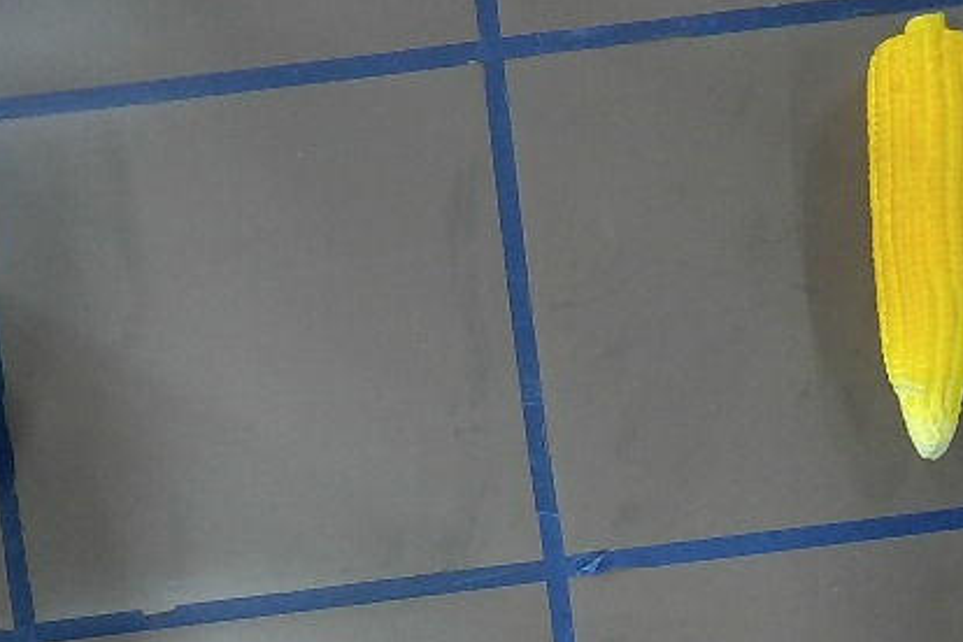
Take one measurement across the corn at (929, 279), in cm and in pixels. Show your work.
Actual size ≈ 18.9 cm
Edges: (929, 15), (929, 459)
Apparent size = 459 − 15 = 444 px
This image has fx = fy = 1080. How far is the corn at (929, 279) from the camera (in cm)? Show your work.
Distance from the camera = focal length × actual size / apparent size = 1080 × 18.9 / 444 = 46.0 cm
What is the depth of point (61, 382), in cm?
48.9
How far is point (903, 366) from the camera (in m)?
0.47
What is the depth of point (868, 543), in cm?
49.8
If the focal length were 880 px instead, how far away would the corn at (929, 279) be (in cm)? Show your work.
Distance from the camera = focal length × actual size / apparent size = 880 × 18.9 / 444 = 37.5 cm
